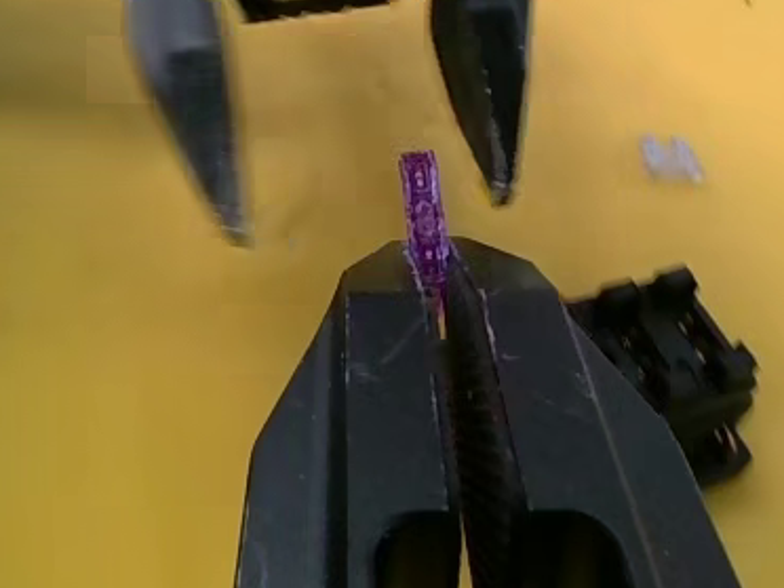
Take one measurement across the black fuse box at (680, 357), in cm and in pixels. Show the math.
Actual size ≈ 4.6 cm
Edge pixels: (622, 282), (741, 436)
Size in pixels = √((741 − 622)² + (436 − 282)²) = 195 px
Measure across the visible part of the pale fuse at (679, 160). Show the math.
Actual size ≈ 2.0 cm
Edge pixels: (642, 157), (701, 162)
Size in pixels = √((701 − 642)² + (162 − 157)²) = 59 px
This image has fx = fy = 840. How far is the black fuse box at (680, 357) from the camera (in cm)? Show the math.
Distance = focal length × actual size / size in pixels = 840 × 4.6 / 195 = 19.8 cm
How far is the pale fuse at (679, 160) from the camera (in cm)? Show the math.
Distance = focal length × actual size / size in pixels = 840 × 2.0 / 59 = 28.5 cm
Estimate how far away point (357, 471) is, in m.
0.061
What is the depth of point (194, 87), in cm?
14.5
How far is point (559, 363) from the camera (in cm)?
7.1
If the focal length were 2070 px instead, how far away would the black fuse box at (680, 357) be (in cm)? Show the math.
Distance = focal length × actual size / size in pixels = 2070 × 4.6 / 195 = 48.8 cm
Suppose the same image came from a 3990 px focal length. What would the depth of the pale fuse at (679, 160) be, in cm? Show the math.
Distance = focal length × actual size / size in pixels = 3990 × 2.0 / 59 = 135.3 cm
